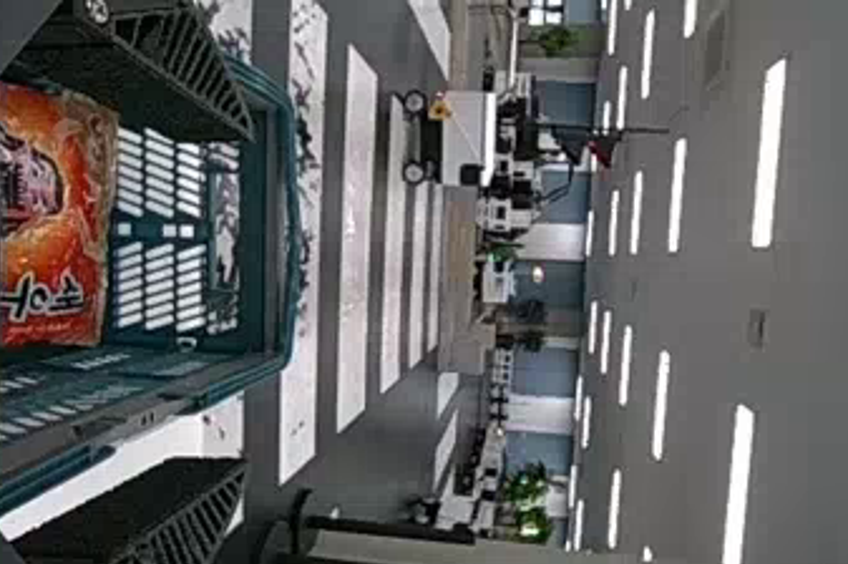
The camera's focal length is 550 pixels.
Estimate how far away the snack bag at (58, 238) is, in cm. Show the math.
Physical span ≈ 15.2 cm
Endpoints: (54, 98), (61, 344)
Apparent span = √((61 − 54)² + (344 − 98)²) = 246 px
Depth = focal length × physical span ÷ apparent span = 550 × 15.2 ÷ 246 = 34.0 cm
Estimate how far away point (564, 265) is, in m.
13.942
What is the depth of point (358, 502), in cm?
376.6
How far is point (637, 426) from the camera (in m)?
7.454
